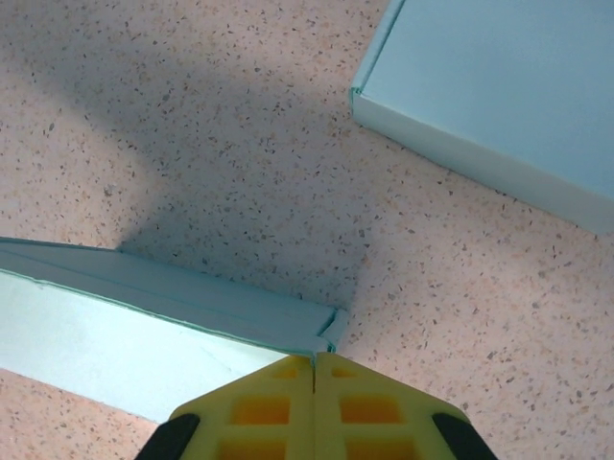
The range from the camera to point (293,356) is 3.4in.
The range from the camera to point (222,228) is 9.2in.
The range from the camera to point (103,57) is 9.9in.
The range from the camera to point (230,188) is 9.2in.
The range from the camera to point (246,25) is 9.4in.
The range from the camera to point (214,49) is 9.5in.
